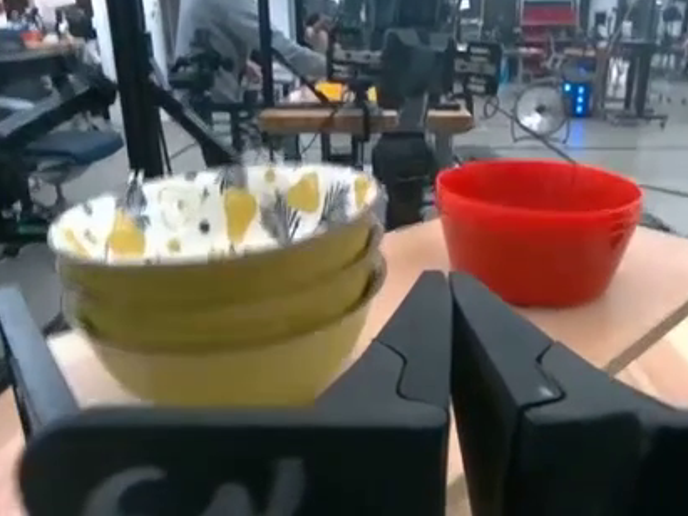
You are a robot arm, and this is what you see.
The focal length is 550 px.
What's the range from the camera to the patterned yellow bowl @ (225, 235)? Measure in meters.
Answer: 0.257
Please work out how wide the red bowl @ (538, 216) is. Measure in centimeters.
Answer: 10.2
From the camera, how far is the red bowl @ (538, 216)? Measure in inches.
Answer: 10.6
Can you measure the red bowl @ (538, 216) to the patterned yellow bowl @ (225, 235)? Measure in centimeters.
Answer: 15.2
